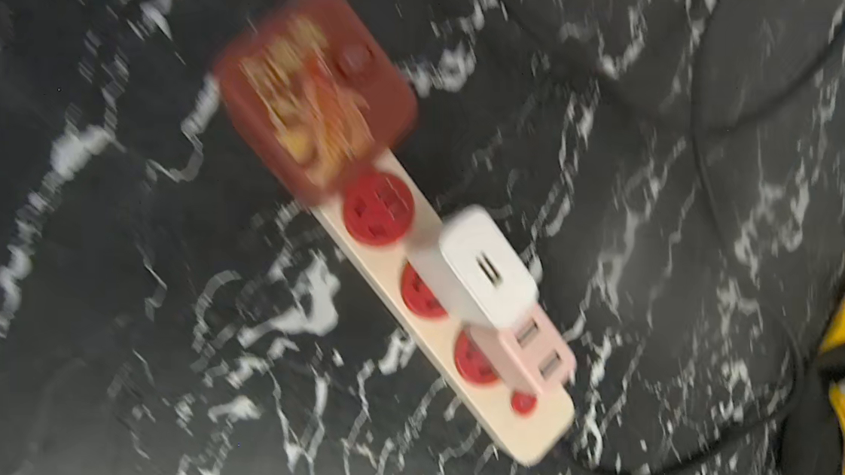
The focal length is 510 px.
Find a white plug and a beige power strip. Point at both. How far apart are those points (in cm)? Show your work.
White plug: pixel (468, 264), depth ≈ 20.6 cm
Beige power strip: pixel (523, 433), depth ≈ 28.0 cm
Offset in the image plane ≈ 9.0 cm
Depth offset = 28.0 - 20.6 = 7.4 cm
Total distance = sqrt(offset in the image plane^2 + depth offset^2) = sqrt(9.0^2 + 7.4^2) = 11.7 cm
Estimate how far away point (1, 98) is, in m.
0.225
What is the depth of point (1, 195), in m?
0.225
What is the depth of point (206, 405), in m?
0.253
